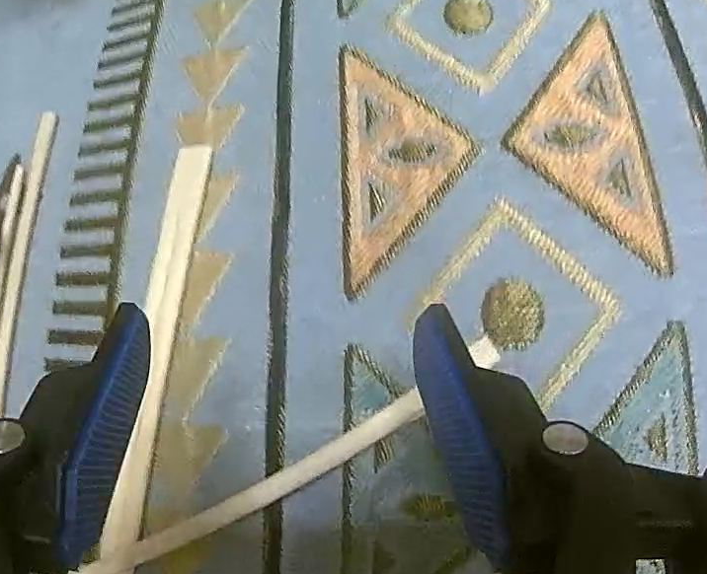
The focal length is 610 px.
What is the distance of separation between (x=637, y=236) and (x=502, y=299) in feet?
0.14

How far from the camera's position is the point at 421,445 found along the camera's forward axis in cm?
15.4

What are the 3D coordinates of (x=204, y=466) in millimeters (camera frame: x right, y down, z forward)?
(-41, 53, 169)

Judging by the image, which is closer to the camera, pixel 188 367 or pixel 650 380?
pixel 650 380

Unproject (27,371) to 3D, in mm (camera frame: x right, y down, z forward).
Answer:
(-115, 35, 196)

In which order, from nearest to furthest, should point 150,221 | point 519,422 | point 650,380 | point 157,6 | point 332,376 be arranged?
1. point 519,422
2. point 650,380
3. point 332,376
4. point 150,221
5. point 157,6

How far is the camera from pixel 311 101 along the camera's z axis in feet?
0.64

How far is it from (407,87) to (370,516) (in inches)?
5.05

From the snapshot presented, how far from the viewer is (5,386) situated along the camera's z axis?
197 millimetres

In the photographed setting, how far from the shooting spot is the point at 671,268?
14.7cm

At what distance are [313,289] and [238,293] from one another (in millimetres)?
24

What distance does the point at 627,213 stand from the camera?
155 mm

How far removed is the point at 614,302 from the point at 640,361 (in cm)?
1.7

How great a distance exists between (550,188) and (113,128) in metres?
0.16

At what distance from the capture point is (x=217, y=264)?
186 millimetres

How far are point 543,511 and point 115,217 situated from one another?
0.583ft

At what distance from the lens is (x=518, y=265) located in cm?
16.0

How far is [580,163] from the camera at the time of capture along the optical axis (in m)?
0.16

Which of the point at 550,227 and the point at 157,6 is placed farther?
the point at 157,6

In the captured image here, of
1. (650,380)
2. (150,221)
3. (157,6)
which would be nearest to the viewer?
(650,380)

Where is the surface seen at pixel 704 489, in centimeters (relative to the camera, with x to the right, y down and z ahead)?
(5.0, 3.1, 7.3)

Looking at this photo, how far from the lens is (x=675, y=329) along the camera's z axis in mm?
143
